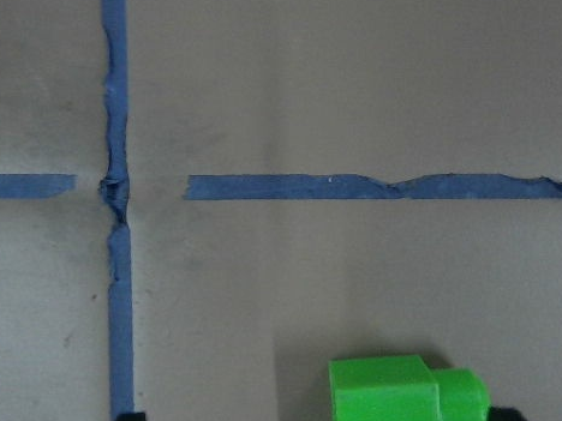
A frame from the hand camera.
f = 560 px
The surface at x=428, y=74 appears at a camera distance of 21.9 cm.
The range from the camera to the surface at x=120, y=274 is 21.9 cm.
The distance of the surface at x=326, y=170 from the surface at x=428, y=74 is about 5.4 cm.
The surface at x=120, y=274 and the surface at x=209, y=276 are 3.6 cm apart.
